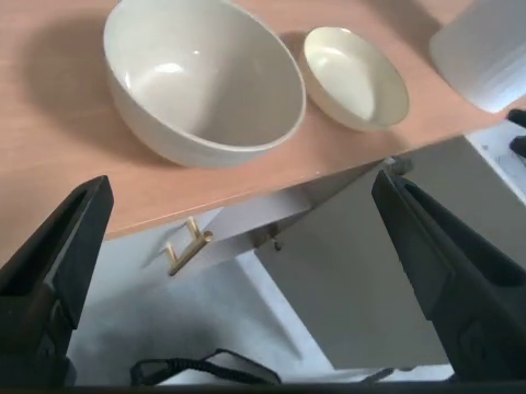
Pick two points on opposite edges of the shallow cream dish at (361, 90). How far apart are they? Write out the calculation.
Physical size ≈ 13.9 cm
Edge pixels: (306, 35), (395, 124)
Size in pixels = sqrt((395 - 306)^2 + (124 - 35)^2) = 126 px
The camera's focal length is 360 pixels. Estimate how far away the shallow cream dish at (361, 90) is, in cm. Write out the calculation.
Depth = focal length * physical size / size in pixels = 360 * 13.9 / 126 = 39.7 cm
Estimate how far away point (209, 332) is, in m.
0.994
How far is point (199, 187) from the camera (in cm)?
27.9
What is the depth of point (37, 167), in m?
0.236
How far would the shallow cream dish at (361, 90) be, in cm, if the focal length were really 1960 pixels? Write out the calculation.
Depth = focal length * physical size / size in pixels = 1960 * 13.9 / 126 = 216.2 cm
